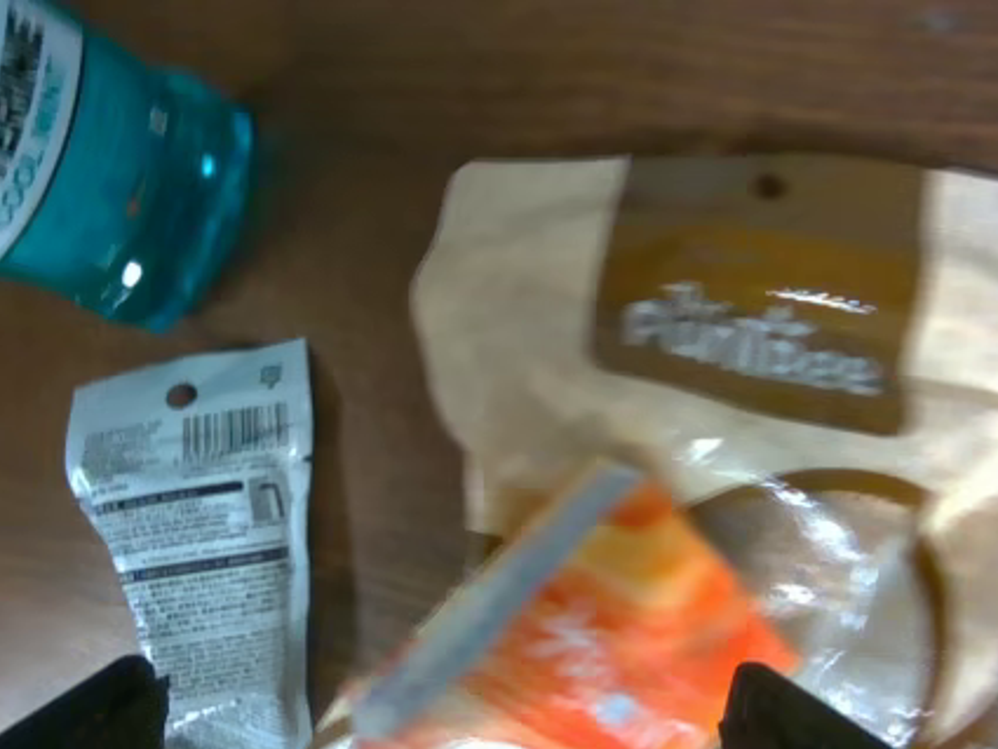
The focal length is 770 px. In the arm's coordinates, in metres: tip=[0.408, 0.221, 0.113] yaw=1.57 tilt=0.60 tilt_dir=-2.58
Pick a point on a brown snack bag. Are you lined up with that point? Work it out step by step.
Brown snack bag: pixel (799, 327)
Going straight down, the gripper lands at: (524, 632)
Gap right in the picture ≈ 0.050 m
Gap up in the picture ≈ 0.060 m
Picture right, in the arm's axes = (cos(yaw), sin(yaw)) = (cos(1.57), sin(1.57)) = (0.001, 1.000)
Picture up, in the arm's axes = (-sin(yaw), cos(yaw)) = (-1.000, 0.001)
Move = gap right * picture right + gap up * picture up = 0.050 * (0.001, 1.000) + 0.060 * (-1.000, 0.001) = (-0.060, 0.050) m
Goal = tip + move = (0.408, 0.221) + (-0.060, 0.050) = (0.348, 0.271) m
Length of the move = sqrt((-0.060)^2 + 0.050^2) = 0.078 m
Lined up (within 0.02 m)? 0.078 >= 0.02, so no
